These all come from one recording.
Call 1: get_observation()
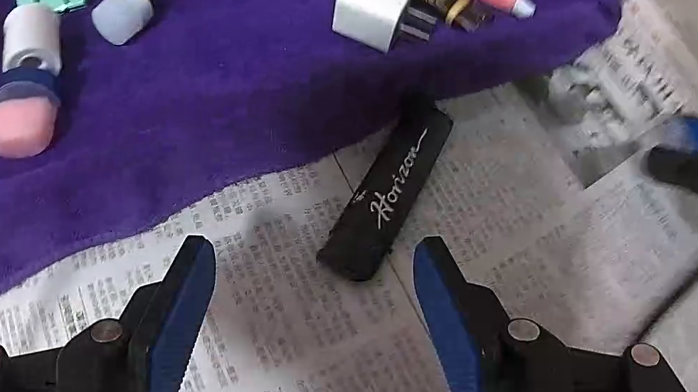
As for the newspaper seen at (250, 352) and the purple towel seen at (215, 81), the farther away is the purple towel.
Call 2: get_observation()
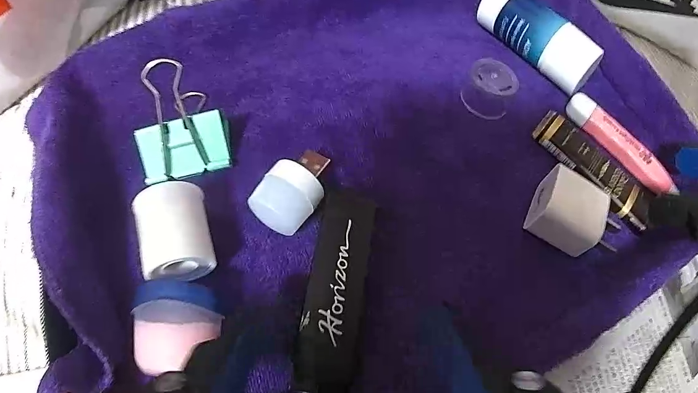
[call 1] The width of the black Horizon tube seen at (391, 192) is two centimetres.
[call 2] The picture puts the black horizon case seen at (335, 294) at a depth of thirteen centimetres.
